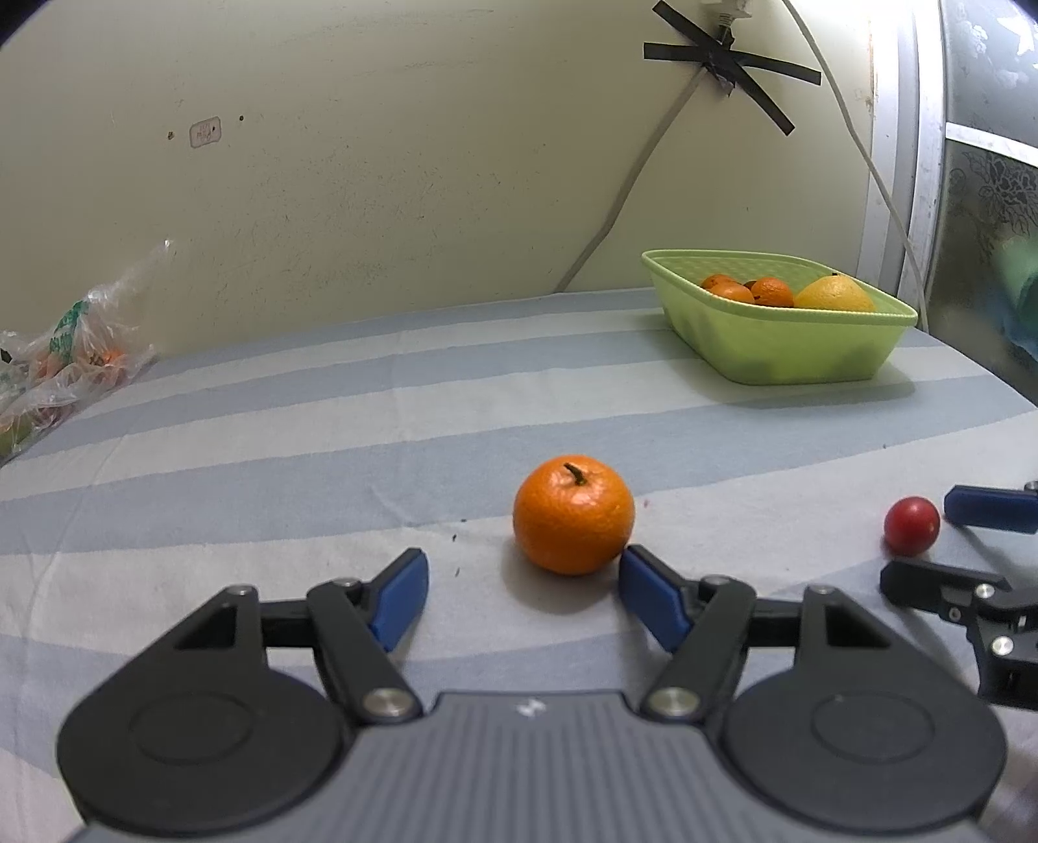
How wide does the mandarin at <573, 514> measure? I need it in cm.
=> ~4.1 centimeters.
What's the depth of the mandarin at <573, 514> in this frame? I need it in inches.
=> ~5.9 inches.
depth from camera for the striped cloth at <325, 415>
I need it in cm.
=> ~26.8 centimeters.
